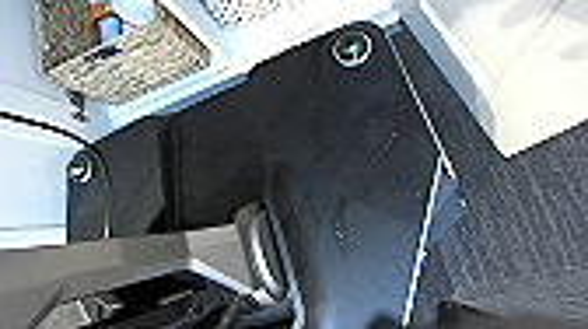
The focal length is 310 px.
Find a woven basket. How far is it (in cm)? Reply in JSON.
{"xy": [120, 68], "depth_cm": 68.0}
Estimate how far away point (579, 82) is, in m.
0.325
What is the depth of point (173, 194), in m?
0.531
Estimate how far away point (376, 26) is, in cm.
45.8
